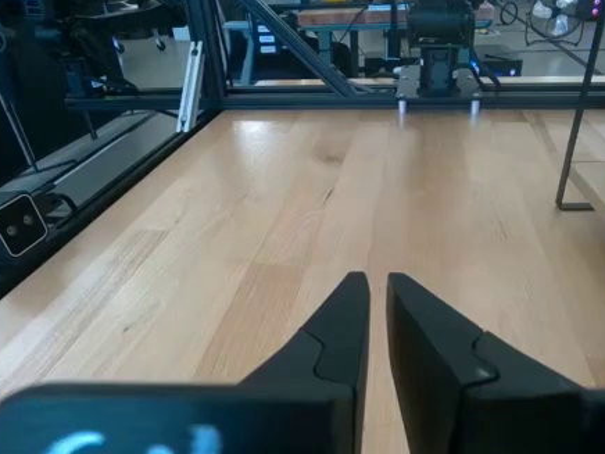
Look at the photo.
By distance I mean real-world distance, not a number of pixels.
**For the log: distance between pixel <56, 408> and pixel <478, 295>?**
Approx. 31.8 cm.

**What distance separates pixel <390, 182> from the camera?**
Approx. 49.2 cm.

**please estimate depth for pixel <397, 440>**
Approx. 23.5 cm.

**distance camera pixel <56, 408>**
Approx. 3.6 cm.

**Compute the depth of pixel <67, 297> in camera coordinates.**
Approx. 37.2 cm.

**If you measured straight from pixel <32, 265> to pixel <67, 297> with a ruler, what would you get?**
Approx. 8.0 cm.

